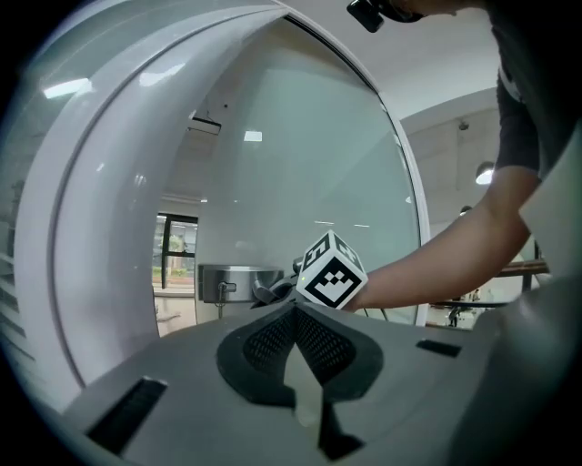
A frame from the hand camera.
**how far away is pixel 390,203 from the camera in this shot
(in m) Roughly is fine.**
around 0.6 m

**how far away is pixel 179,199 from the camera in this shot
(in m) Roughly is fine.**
around 2.4 m

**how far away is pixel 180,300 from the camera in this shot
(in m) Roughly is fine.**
around 2.2 m

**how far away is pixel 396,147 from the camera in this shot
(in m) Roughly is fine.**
around 0.6 m

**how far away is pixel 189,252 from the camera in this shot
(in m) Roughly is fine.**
around 2.9 m

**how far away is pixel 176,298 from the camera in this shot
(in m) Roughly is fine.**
around 2.3 m

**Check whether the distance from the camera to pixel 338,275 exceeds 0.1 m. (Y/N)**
Y

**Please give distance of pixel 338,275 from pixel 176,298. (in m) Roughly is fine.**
around 3.6 m

